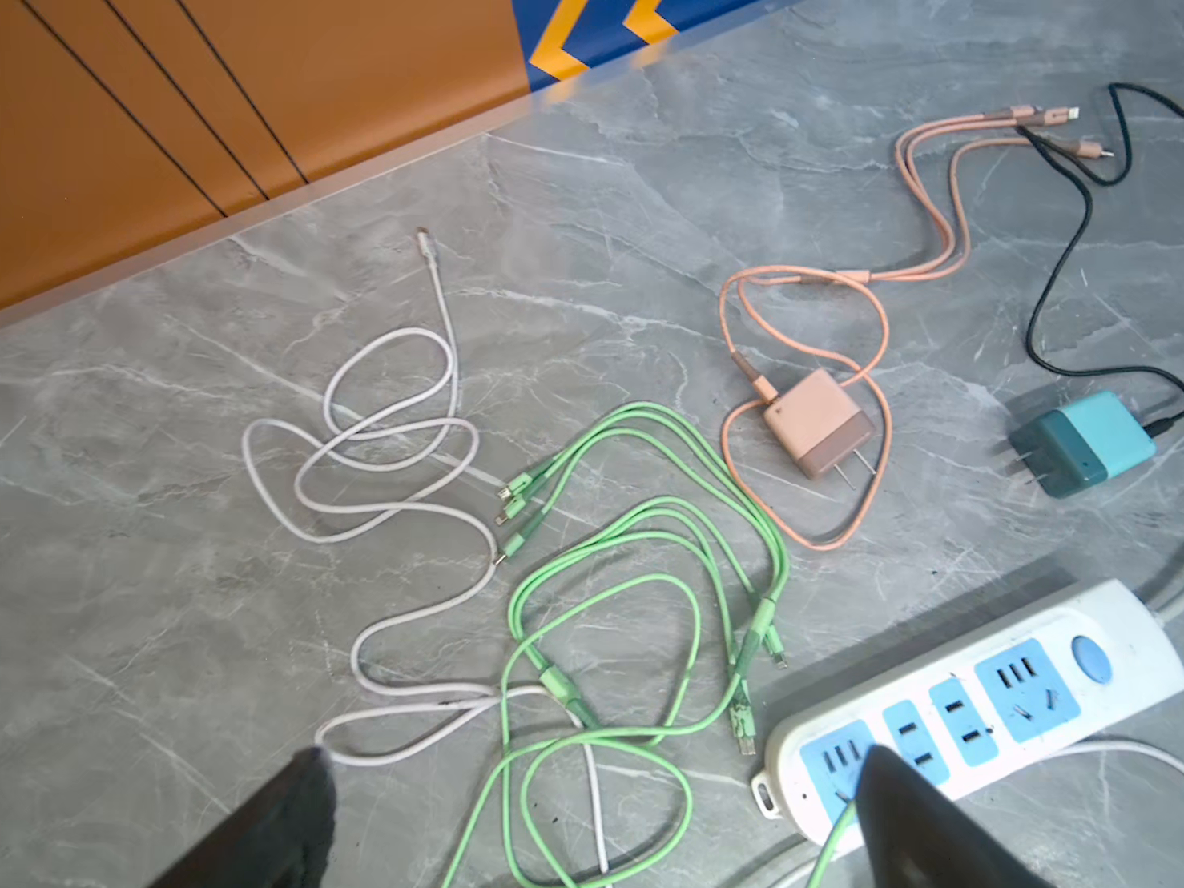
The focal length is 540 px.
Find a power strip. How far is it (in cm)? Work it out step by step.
Pixel: (1061, 669)
Endpoints: (762, 811), (1159, 622)
Size in pixels = √((1159 − 762)² + (811 − 622)²) = 440 px
Actual size ≈ 20.3 cm
Distance = focal length × actual size ÷ size in pixels = 540 × 20.3 ÷ 440 = 24.9 cm
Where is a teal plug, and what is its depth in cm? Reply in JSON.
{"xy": [1089, 438], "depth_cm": 28.1}
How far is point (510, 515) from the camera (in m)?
0.319
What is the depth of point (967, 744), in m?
0.244
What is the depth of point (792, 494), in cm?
31.4
